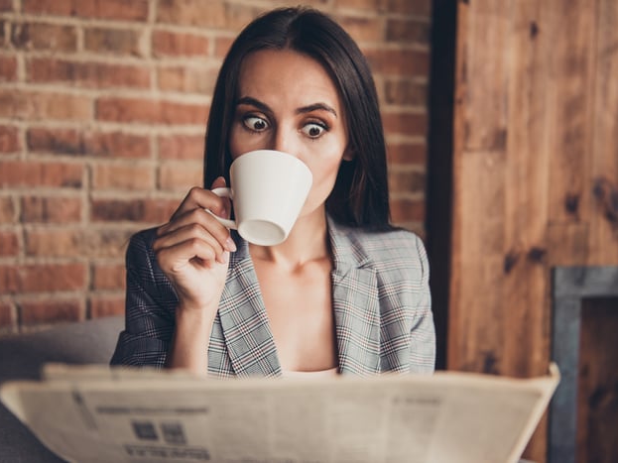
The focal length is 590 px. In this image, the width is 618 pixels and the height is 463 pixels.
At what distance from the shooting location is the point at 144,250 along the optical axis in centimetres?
106

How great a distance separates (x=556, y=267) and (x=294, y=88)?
1091 mm

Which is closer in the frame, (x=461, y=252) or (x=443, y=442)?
(x=443, y=442)

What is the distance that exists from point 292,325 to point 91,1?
98cm

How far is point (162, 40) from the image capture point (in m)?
1.54

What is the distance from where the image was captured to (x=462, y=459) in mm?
544

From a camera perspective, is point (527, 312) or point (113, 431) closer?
point (113, 431)

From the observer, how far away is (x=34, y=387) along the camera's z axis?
468 millimetres

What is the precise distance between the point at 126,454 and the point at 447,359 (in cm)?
130

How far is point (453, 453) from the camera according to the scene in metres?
0.54

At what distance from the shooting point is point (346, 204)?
51.0 inches

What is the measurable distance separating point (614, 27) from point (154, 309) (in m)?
1.49

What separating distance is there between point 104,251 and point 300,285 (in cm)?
64

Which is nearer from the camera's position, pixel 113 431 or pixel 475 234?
pixel 113 431

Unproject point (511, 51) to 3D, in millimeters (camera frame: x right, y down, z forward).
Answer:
(554, -494, 1631)

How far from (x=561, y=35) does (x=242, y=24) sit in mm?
884

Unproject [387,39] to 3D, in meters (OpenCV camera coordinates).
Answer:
(0.23, -0.56, 1.73)

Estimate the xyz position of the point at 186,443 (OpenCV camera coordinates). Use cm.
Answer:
(-11, 19, 52)

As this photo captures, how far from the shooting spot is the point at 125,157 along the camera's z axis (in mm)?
1539

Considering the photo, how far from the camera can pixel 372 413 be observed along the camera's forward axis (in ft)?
1.63

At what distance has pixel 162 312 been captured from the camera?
102cm
